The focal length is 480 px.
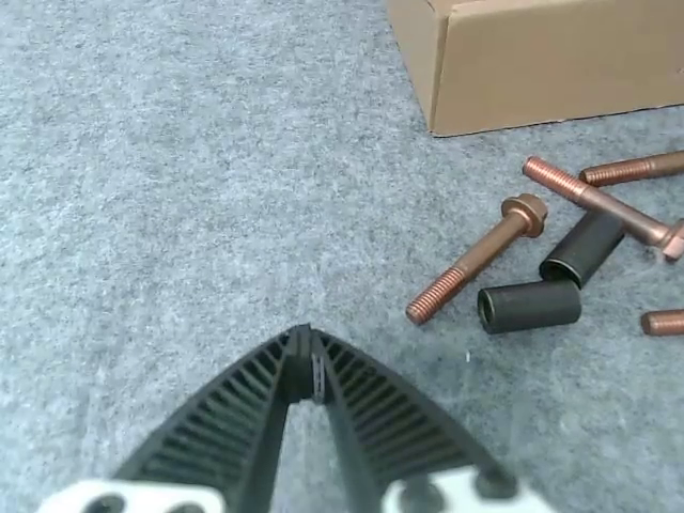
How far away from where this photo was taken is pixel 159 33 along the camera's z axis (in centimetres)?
30.2

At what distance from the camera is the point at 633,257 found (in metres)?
0.204

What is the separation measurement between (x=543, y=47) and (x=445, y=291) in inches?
4.44

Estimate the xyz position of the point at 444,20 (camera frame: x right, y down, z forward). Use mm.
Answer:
(41, -94, 194)

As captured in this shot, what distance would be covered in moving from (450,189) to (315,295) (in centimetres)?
8.3

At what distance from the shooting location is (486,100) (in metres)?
0.227

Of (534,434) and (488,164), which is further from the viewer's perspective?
(488,164)

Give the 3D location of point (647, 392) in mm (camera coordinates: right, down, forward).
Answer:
(111, 49, 175)

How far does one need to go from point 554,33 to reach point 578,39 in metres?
0.013

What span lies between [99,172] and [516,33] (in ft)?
0.669

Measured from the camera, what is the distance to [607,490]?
0.524ft

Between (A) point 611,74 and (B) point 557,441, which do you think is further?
(A) point 611,74

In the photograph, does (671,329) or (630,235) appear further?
(630,235)

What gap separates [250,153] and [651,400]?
0.664 feet

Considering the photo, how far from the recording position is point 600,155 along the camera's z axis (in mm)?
234

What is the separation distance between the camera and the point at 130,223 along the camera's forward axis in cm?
22.5

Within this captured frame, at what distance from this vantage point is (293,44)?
0.291m

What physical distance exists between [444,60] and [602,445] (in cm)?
16.0

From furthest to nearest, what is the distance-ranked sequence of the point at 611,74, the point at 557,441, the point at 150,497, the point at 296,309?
the point at 611,74 > the point at 296,309 > the point at 557,441 > the point at 150,497

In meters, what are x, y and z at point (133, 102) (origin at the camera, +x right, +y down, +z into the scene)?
(-0.115, -0.086, 0.270)

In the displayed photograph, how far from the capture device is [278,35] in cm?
29.6

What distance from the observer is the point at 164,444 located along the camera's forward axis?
0.085 metres

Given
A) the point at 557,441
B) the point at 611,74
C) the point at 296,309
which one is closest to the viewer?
the point at 557,441
